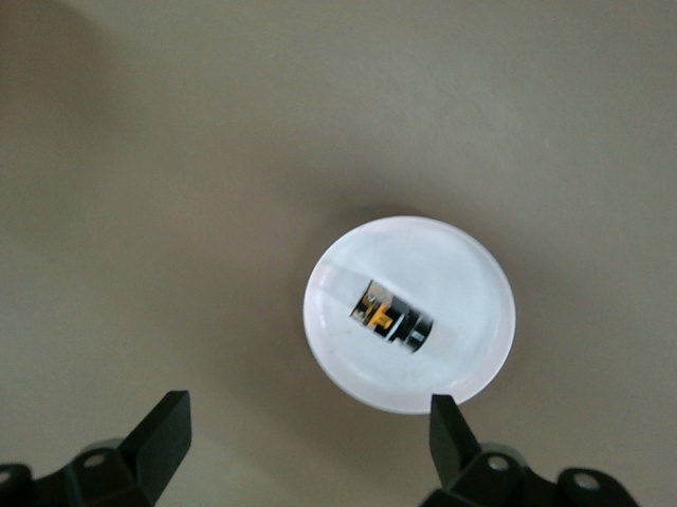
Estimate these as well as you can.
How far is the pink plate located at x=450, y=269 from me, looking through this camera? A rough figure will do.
35 centimetres
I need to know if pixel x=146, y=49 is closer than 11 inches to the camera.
no
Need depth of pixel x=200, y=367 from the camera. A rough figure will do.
44 centimetres
